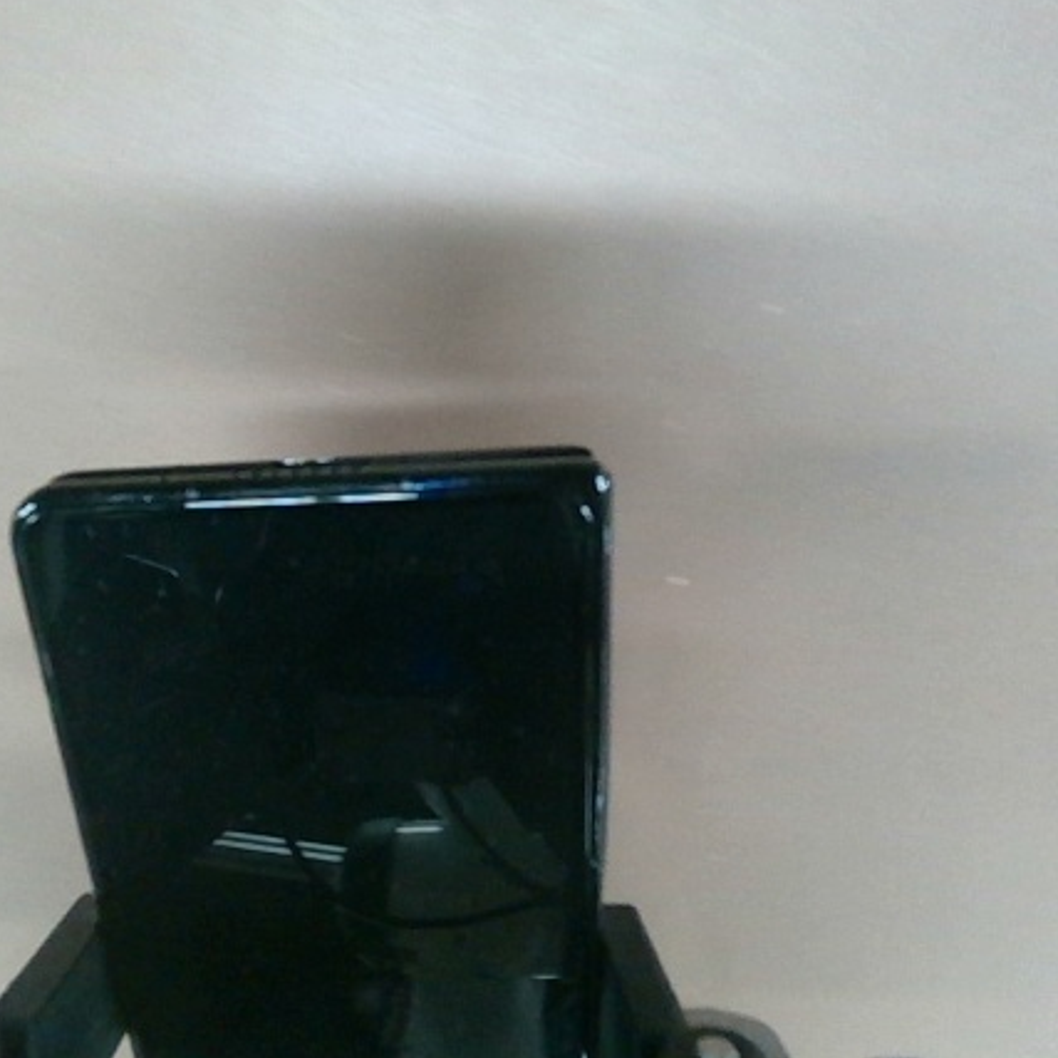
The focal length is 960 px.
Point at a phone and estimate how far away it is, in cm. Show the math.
Location: (328, 670)
Edge pixels: (78, 813), (600, 813)
Size in the image = 600 - 78 = 522 px
Real size ≈ 7.0 cm
Depth = focal length * real size / size in the image = 960 * 7.0 / 522 = 12.9 cm
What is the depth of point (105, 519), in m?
0.112
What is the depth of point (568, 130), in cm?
18.9
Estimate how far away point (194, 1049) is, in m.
0.142
